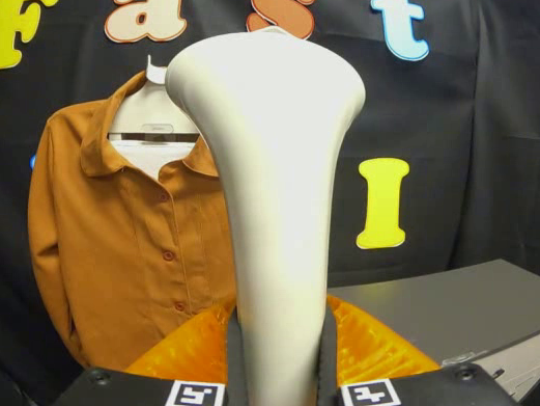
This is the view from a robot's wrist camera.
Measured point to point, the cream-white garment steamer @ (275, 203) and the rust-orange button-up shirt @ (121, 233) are 0.411 m apart.
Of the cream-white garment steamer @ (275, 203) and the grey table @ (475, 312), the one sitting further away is the grey table.
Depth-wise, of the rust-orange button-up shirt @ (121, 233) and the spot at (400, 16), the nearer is the rust-orange button-up shirt @ (121, 233).
